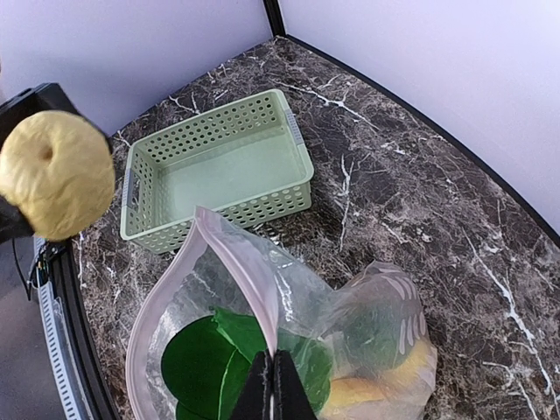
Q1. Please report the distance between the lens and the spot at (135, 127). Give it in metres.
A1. 0.680m

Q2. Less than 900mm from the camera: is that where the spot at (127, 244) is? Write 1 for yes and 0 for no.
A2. 1

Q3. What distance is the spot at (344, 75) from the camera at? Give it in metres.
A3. 0.590m

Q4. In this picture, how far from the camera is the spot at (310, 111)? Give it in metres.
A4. 0.555m

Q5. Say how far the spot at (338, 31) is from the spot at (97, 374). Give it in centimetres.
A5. 82.2cm

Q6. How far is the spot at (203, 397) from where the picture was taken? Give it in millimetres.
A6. 150mm

